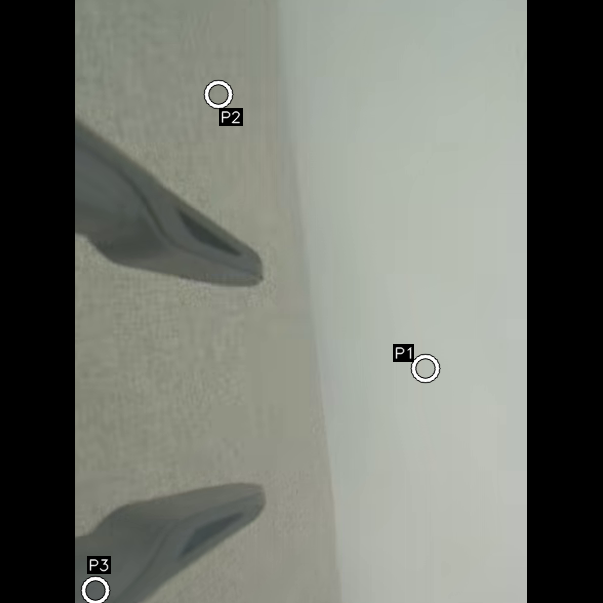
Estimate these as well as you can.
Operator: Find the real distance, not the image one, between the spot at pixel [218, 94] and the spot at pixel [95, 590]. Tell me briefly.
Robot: Straight line: 317 millimeters.
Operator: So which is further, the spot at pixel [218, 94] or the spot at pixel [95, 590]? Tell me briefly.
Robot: Looks like the spot at pixel [218, 94].
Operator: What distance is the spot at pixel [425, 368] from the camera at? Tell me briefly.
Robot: The depth is 547 millimeters.
